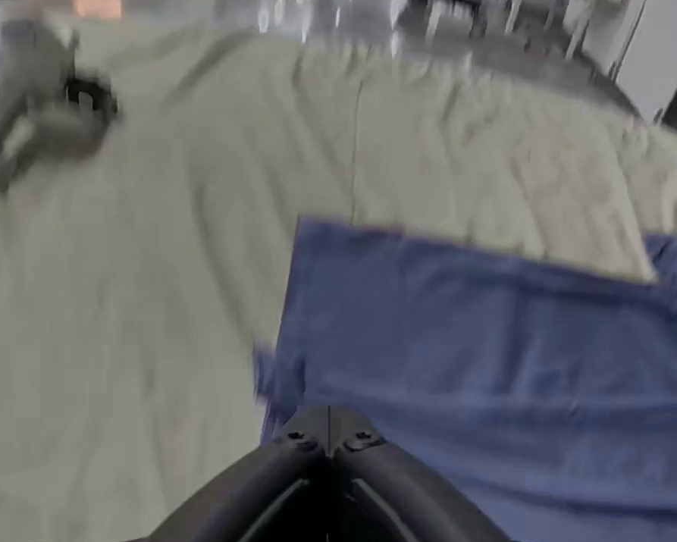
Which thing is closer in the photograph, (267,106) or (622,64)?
(267,106)

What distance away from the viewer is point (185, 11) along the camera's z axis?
8.395 feet

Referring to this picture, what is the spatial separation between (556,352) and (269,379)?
9.05 inches

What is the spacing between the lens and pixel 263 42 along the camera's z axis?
0.708 metres

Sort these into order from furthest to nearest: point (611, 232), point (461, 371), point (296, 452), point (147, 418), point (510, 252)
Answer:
1. point (611, 232)
2. point (510, 252)
3. point (461, 371)
4. point (147, 418)
5. point (296, 452)

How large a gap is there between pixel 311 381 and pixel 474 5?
396.0 cm

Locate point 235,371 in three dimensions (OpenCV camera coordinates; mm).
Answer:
(-66, 66, 271)

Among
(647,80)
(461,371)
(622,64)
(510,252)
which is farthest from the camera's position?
(622,64)

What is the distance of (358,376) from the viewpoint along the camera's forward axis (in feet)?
0.930

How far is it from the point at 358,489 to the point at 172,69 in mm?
658

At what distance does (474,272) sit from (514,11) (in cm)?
419.3

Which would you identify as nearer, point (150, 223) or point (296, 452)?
point (296, 452)

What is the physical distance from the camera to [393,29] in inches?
109.22

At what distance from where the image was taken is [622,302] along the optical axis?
382 millimetres

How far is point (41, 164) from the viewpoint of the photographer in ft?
1.239

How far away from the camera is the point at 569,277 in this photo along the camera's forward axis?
0.387 meters

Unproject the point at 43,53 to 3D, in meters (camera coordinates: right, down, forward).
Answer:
(-0.314, -0.223, 0.344)

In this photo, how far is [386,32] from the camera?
2697 mm

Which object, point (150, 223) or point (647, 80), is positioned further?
point (647, 80)

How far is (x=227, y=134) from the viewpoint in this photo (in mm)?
465

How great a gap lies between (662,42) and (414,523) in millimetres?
3423

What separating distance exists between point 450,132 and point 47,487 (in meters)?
0.592

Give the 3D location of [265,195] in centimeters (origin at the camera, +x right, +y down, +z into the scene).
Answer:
(-6.9, -7.1, 39.9)
